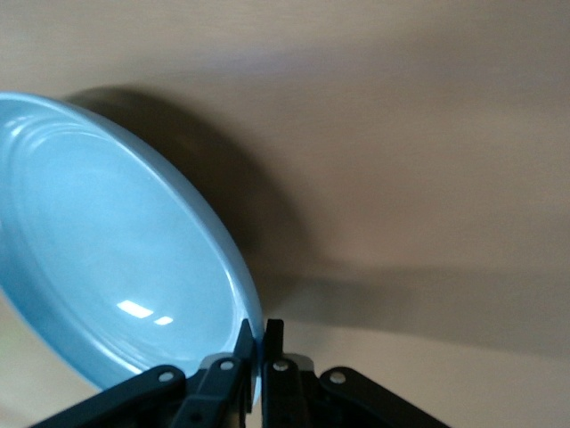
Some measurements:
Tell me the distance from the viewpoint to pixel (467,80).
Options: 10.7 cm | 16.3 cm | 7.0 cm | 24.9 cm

10.7 cm

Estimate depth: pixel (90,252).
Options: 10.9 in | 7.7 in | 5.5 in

7.7 in

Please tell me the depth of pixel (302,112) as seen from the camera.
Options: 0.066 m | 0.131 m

0.131 m

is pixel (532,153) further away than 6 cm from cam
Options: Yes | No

Yes

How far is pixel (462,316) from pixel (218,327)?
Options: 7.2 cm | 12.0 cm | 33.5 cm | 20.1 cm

12.0 cm

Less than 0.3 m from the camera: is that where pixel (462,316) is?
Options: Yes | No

Yes

